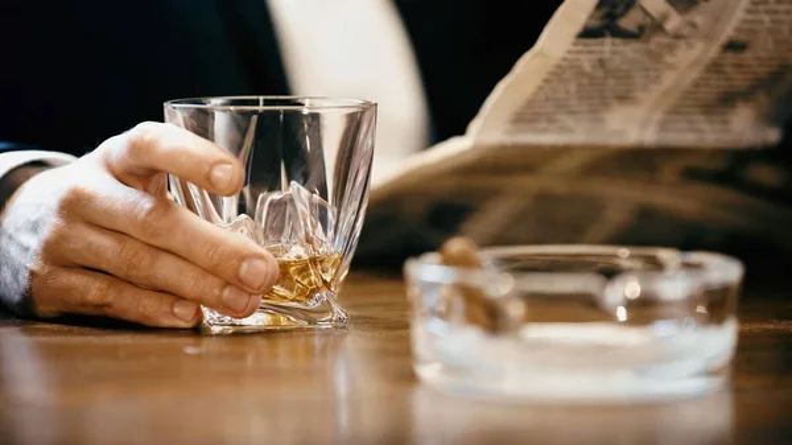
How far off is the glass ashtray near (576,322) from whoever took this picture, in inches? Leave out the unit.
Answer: 24.8
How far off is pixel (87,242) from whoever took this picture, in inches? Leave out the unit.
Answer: 31.6
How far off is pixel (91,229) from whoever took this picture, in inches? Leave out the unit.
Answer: 31.6
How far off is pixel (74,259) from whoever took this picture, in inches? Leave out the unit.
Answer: 32.1
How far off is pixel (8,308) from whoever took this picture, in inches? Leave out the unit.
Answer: 34.1
